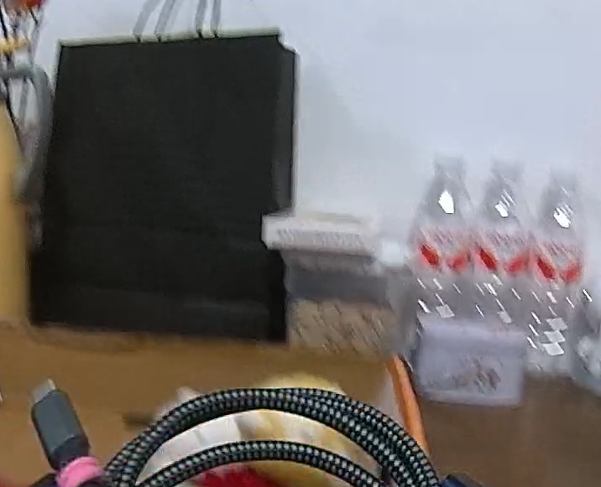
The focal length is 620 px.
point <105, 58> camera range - 0.613 metres
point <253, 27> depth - 0.690 metres
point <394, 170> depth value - 0.683 metres
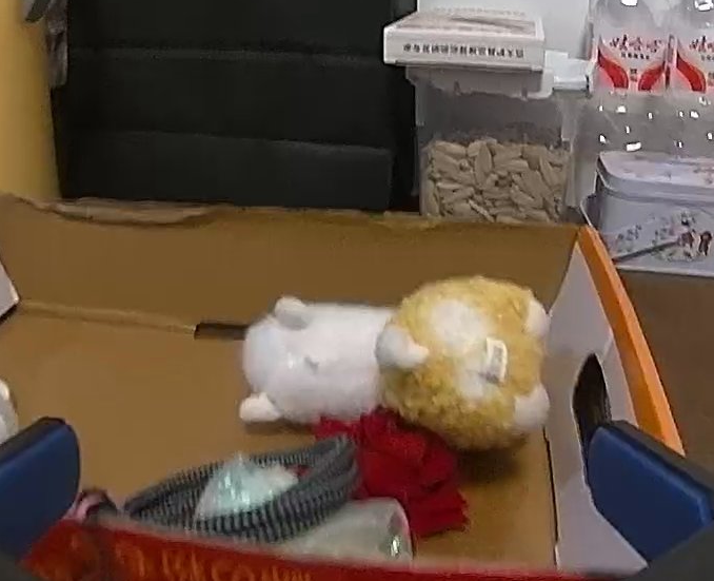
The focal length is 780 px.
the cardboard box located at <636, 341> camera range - 0.252 metres
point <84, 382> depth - 0.359 metres
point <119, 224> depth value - 0.391 metres
